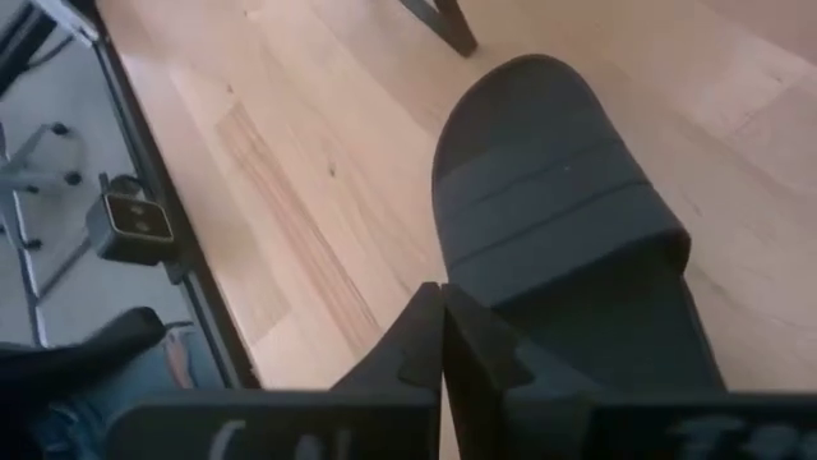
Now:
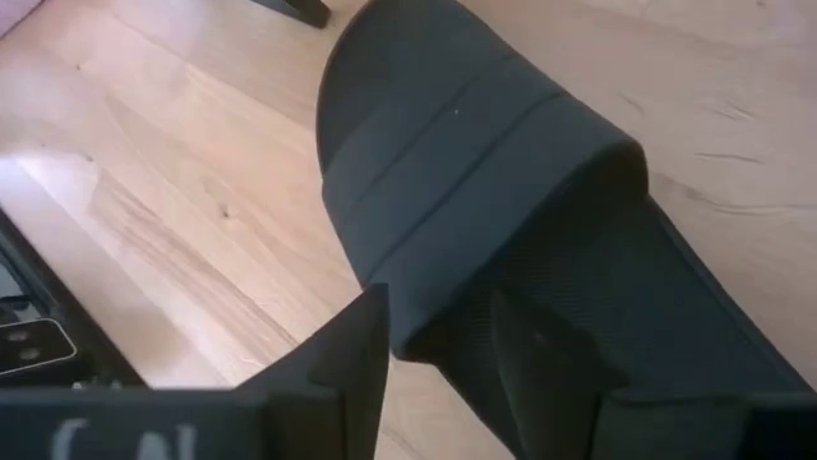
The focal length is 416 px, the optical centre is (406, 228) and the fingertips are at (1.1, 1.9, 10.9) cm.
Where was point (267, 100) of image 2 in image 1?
[399, 96]
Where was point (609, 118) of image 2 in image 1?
[674, 210]
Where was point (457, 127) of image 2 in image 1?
[563, 177]
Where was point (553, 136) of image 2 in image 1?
[631, 208]
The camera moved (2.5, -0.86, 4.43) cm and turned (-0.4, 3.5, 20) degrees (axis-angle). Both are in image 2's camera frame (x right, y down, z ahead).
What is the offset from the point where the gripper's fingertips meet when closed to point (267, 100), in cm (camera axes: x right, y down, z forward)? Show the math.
Match in image 1: (399, 96)
Lens distortion: small
Corrected for the turn = (399, 96) rotated by (0.4, -3.5, -20) degrees = (328, 107)
Shift in x = 328 - 267 = 61 px
Pixels from centre = 328 - 406 = -78 px
Depth = (focal length * move right - pixels from centre * move ahead) / shift = (416 * 2.5 - (-78) * 4.43) / 61 = (1040 - (-345.54)) / 61 = 1385.54 / 61 = 22.7 cm
Right of the camera = (x - centre x) * depth / focal length = (267 - 406) * 22.7 / 416 = -7.6 cm
Down from the camera = (y - centre y) * depth / focal length = (100 - 228) * 22.7 / 416 = -7.0 cm
From the fingertips = (right, down, depth) - fingertips = (-7.6, -7.0, 22.7) - (1.1, 1.9, 10.9) = (-8.7, -8.9, 11.8) cm
Would closing now pinch that exact spot? no
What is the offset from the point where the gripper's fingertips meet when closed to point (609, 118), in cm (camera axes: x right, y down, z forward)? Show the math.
Match in image 1: (674, 210)
Lens distortion: small
Corrected for the turn = (674, 210) rotated by (0.4, -3.5, -20) degrees = (618, 125)
Shift in x = 618 - 609 = 9 px, too small to triangulate
Depth by eye ~ 14.9 cm
Right of the camera = (x - centre x) * depth / focal length = (609 - 406) * 14.9 / 416 = 7.3 cm
Down from the camera = (y - centre y) * depth / focal length = (118 - 228) * 14.9 / 416 = -3.9 cm
From the fingertips = (right, down, depth) - fingertips = (7.3, -3.9, 14.9) - (1.1, 1.9, 10.9) = (6.2, -5.8, 4.0) cm
Would closing now pinch that exact spot? no
